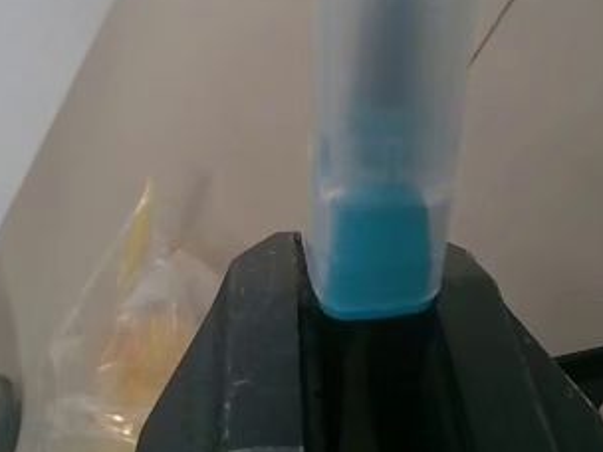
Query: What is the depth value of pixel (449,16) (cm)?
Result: I'd estimate 6.1cm.
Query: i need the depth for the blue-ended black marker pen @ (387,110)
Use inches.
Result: I'd say 2.5in.
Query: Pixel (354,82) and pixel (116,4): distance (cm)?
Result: It's about 61.5cm.
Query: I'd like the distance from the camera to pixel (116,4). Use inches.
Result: 24.9in from the camera.
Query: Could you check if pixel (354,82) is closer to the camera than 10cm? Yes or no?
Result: yes
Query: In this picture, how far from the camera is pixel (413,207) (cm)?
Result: About 6.6cm from the camera.
